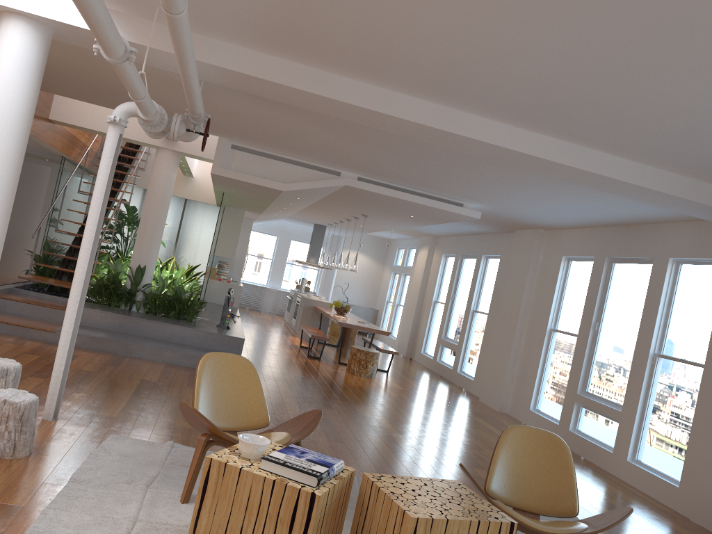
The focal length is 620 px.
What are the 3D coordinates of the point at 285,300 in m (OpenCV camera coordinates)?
(-1.98, 0.93, 17.28)

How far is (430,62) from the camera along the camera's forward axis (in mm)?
3751

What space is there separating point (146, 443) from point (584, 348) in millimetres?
5282

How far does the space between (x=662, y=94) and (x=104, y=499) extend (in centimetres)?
375

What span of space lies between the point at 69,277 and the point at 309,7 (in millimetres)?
6608

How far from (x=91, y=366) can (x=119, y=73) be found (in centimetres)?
376

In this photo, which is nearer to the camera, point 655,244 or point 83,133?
point 655,244

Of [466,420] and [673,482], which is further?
[466,420]

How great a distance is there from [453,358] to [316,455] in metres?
8.80

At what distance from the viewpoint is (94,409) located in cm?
474

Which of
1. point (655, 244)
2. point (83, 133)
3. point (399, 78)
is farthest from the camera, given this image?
point (83, 133)

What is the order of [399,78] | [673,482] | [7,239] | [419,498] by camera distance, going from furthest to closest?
1. [7,239]
2. [673,482]
3. [399,78]
4. [419,498]

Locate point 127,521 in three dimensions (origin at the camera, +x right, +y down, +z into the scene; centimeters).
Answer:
(-111, 124, 300)

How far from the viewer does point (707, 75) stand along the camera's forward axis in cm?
310

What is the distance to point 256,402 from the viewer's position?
4.12m

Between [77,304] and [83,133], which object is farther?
[83,133]

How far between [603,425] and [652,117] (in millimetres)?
4192

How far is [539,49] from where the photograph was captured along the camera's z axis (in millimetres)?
3225

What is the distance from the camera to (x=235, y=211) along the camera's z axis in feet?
39.6

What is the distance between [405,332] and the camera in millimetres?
13902

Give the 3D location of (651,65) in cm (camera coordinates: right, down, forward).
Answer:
(150, -102, 313)

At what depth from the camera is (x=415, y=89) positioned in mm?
4298

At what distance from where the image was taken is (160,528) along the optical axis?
3033 mm
